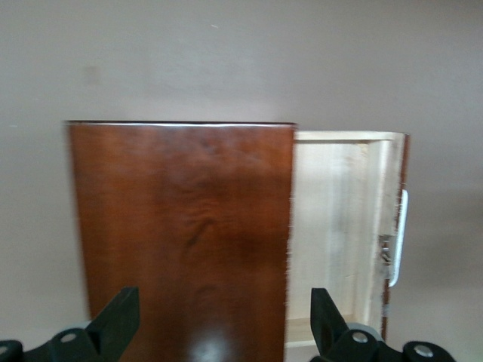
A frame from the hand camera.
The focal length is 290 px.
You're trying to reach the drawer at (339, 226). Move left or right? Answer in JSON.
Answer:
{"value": "right"}
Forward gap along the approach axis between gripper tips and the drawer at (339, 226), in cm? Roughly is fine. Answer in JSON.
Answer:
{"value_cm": 29}
